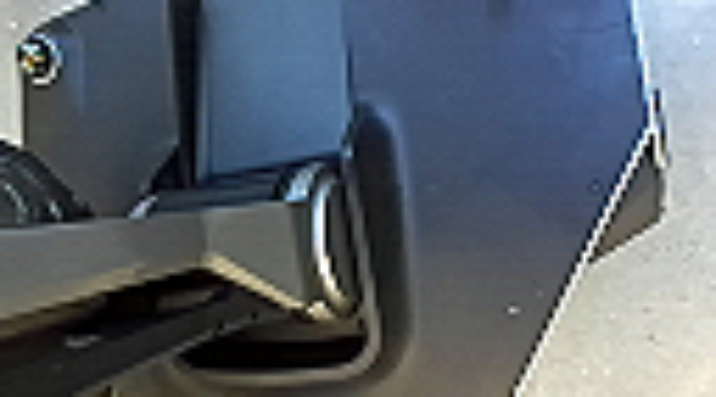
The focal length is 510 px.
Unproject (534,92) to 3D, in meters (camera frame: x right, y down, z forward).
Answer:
(0.134, -0.081, 0.380)

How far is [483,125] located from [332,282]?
16.8 cm

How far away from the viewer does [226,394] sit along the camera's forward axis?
468 mm

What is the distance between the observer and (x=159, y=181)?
519 millimetres

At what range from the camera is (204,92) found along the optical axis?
0.544 m

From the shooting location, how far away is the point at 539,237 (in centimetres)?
36.7

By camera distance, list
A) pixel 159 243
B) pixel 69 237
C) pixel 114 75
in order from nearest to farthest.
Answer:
pixel 69 237, pixel 159 243, pixel 114 75

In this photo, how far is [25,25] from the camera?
99.5 centimetres

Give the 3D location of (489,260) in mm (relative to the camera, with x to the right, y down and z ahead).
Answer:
(100, 47, 379)

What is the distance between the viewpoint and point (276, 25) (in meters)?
0.518

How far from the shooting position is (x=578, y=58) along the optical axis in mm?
370

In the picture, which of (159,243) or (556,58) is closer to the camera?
(159,243)

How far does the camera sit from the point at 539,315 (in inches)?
14.30

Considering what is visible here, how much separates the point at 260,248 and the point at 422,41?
221 mm

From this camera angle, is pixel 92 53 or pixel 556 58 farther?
pixel 92 53

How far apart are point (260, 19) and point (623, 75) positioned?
13.88 inches

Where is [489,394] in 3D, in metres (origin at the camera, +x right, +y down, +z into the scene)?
(0.100, 0.149, 0.376)

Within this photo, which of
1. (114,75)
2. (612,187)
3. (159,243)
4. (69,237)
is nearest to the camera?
(69,237)

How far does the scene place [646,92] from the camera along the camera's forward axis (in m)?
0.349

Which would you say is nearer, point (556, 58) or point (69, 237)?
point (69, 237)

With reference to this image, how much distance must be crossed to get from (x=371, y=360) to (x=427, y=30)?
27.1cm

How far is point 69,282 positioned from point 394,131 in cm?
27.0

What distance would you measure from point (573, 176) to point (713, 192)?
340 mm
